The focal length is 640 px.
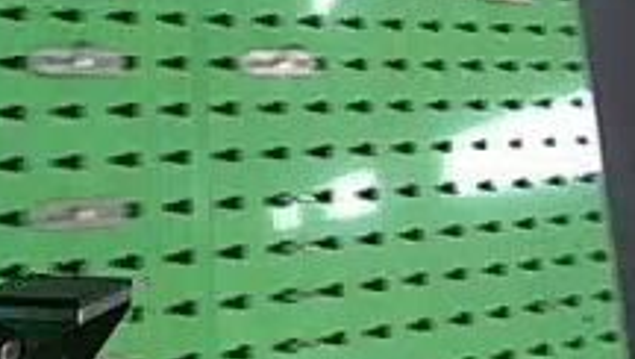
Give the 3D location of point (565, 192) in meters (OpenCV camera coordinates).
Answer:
(0.315, 0.018, 0.773)

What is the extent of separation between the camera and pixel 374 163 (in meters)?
0.72

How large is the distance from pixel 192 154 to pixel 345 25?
0.23 m

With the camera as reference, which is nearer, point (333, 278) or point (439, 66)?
point (333, 278)

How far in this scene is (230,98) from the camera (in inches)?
27.08

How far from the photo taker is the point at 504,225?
747 millimetres

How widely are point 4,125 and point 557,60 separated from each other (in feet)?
2.08

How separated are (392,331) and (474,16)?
393 millimetres

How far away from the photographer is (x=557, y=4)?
0.80m

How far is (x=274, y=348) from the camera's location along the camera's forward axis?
2.223ft

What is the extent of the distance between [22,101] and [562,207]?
2.008 feet

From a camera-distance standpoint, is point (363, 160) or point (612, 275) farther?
point (612, 275)

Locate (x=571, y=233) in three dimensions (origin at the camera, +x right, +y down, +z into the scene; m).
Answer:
(0.319, 0.069, 0.768)

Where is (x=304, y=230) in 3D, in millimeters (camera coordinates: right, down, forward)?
(-12, 54, 690)

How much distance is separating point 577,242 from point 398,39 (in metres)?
0.34

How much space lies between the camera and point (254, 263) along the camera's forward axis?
2.214ft

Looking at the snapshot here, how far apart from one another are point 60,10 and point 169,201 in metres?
0.22

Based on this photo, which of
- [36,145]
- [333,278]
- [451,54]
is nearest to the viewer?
[36,145]

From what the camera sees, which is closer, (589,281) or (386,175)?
(386,175)

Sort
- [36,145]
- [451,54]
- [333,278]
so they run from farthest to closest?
1. [451,54]
2. [333,278]
3. [36,145]

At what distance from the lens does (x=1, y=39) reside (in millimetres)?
644

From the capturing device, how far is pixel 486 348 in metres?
0.72

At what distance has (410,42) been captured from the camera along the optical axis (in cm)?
74.5
